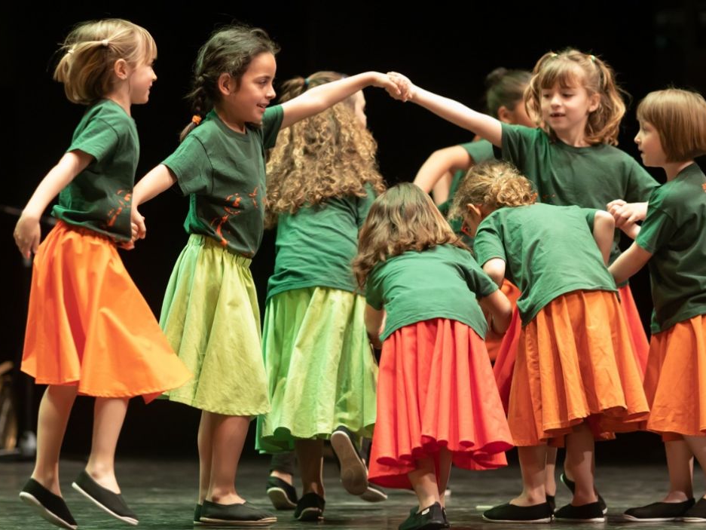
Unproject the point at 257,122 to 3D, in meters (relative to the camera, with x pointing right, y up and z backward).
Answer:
(-0.26, 0.38, -6.26)

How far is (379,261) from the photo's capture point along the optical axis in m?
6.05

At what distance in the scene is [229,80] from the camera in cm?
613

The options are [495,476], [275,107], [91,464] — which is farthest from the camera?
[495,476]

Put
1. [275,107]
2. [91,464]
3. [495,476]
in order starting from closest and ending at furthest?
[91,464]
[275,107]
[495,476]

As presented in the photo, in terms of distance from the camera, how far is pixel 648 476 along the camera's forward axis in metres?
9.40

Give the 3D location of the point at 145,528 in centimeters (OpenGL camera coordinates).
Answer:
(-51, -65, -574)

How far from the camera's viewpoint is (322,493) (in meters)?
6.56

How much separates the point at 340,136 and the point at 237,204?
47.2 inches

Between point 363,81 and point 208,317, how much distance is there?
1.04 m

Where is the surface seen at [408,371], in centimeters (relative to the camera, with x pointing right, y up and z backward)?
(14, -26, -572)

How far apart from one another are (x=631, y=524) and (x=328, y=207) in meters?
1.62

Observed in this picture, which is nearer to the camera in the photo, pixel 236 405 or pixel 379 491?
pixel 236 405

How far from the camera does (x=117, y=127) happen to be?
5.55 metres

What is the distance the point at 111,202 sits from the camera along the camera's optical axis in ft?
18.3

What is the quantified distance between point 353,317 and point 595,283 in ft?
3.12

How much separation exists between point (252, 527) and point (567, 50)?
211 cm

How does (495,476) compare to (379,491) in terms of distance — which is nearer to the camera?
(379,491)

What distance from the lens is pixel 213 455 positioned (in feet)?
19.4

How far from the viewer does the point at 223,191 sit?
602 cm

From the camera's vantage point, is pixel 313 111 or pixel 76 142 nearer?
pixel 76 142

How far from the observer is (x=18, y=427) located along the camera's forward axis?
39.1ft

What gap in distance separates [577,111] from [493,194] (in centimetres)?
56
